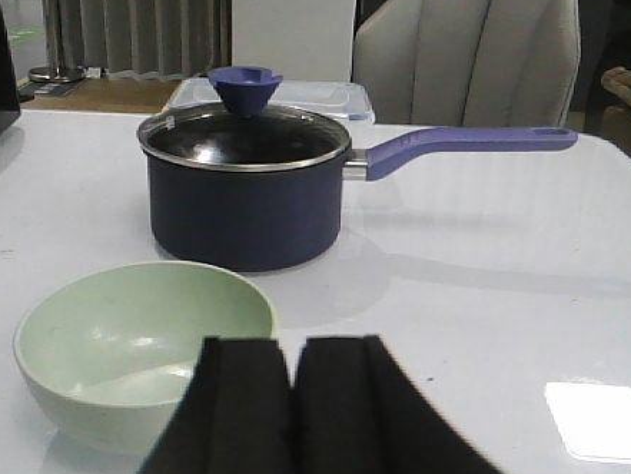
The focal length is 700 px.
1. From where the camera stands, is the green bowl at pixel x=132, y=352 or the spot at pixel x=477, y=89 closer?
green bowl at pixel x=132, y=352
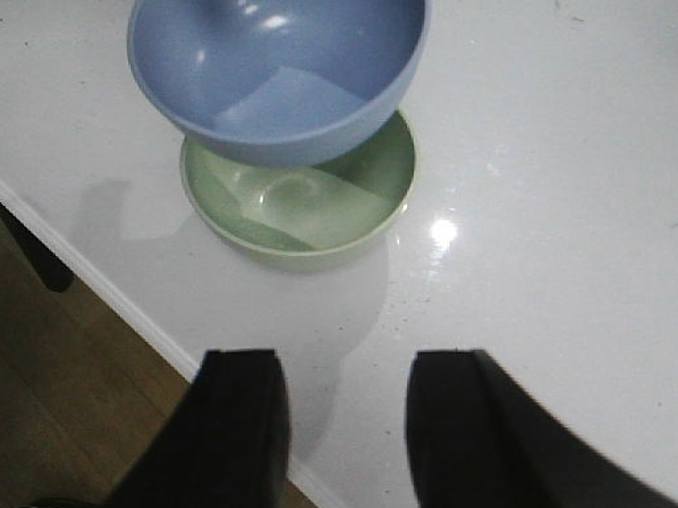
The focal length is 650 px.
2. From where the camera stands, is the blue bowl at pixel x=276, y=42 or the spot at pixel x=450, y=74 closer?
blue bowl at pixel x=276, y=42
